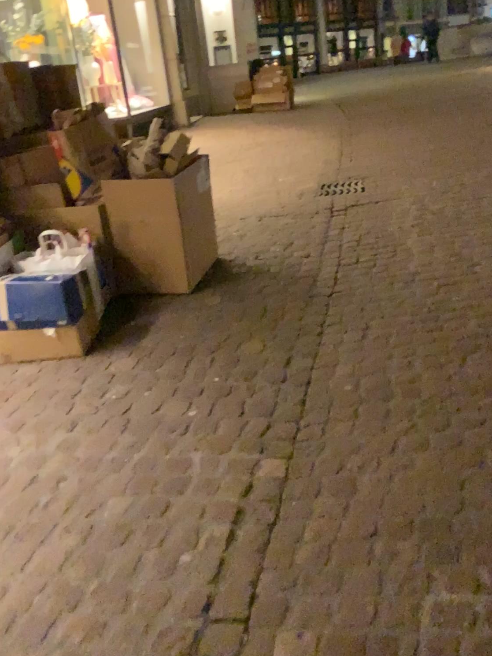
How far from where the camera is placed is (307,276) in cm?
369

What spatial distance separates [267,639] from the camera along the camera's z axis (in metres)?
1.65

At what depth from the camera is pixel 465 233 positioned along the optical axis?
3840mm

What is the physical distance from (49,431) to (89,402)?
22 centimetres

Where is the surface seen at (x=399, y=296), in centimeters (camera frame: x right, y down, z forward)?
(72, -15, 324)

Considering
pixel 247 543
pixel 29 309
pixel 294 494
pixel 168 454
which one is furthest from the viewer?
pixel 29 309

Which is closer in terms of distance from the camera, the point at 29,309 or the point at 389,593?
the point at 389,593

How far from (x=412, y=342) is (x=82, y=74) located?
105 inches

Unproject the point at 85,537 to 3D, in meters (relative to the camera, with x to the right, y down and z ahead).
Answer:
(-0.46, 0.60, 2.07)

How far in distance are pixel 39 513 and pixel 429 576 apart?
1.17m

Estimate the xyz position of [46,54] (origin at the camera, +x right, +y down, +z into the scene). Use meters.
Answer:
(-1.15, -1.57, 3.95)

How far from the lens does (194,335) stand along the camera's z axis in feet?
10.5

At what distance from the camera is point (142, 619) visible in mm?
1767

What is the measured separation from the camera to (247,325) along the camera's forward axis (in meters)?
3.22

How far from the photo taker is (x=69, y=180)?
3.46 m

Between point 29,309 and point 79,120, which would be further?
point 79,120

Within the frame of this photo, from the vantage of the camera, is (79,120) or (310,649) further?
(79,120)

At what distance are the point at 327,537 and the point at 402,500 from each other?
0.80 ft

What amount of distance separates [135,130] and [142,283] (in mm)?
971

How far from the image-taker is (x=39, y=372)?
306cm

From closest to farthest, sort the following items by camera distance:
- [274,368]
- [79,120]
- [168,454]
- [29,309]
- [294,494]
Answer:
[294,494] < [168,454] < [274,368] < [29,309] < [79,120]

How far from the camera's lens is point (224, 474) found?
2249 millimetres

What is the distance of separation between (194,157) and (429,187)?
1.91 metres
